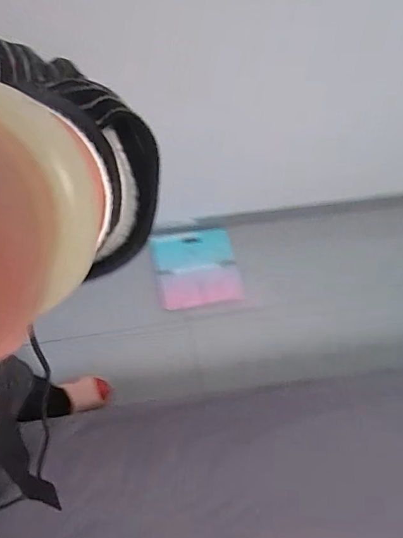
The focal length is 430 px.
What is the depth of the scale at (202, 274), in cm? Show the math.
Endpoints: (155, 275), (235, 261)
Physical size ≈ 26.1 cm
Apparent size = sqrt((235 - 155)^2 + (275 - 261)^2) = 81 px
Distance = focal length * physical size / apparent size = 430 * 26.1 / 81 = 138.6 cm
